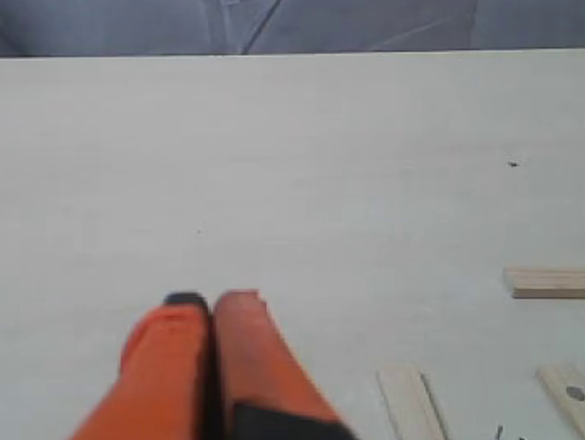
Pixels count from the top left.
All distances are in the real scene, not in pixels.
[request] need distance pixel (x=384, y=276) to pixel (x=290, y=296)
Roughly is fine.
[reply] about 5 cm
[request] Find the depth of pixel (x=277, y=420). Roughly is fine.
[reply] about 8 cm
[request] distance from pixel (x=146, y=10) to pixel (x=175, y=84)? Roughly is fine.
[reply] about 21 cm
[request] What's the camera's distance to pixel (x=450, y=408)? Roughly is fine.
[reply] about 38 cm
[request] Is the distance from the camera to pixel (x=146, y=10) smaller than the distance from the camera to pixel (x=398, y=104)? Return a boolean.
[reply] false
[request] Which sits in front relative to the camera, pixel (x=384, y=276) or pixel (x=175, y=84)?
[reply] pixel (x=384, y=276)
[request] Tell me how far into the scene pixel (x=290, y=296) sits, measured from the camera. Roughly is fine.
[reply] about 44 cm
